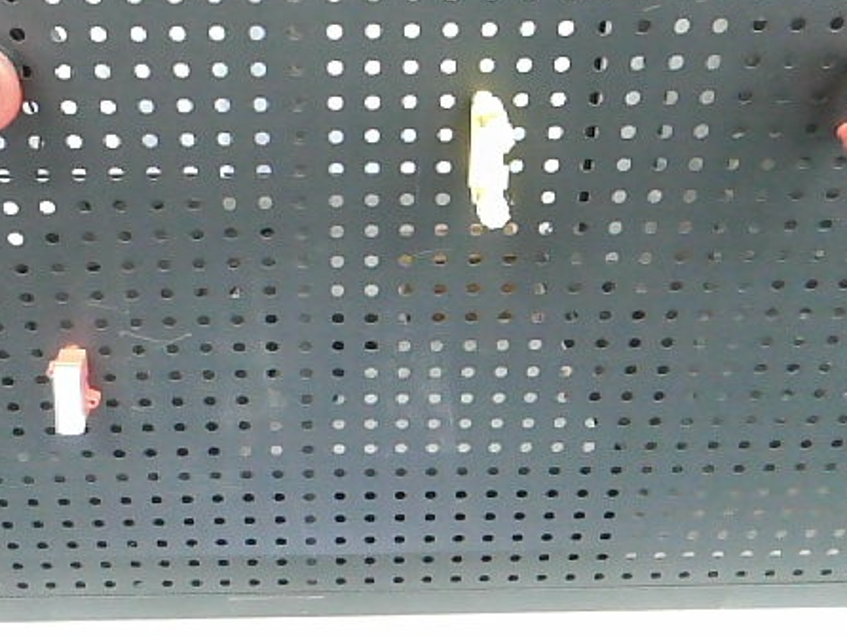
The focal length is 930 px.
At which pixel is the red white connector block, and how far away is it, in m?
(75, 395), 0.437 m
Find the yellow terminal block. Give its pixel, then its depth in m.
(489, 173), 0.367 m
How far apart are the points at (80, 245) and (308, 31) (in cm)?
14.2
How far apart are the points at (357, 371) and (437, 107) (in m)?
0.140
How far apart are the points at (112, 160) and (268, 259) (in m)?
0.083
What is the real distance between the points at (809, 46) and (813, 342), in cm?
15.2
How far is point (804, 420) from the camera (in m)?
0.474
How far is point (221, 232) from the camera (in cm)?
42.0
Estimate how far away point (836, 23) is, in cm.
38.6
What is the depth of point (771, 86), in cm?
39.7
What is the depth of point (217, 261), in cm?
42.7
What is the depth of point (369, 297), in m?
0.437
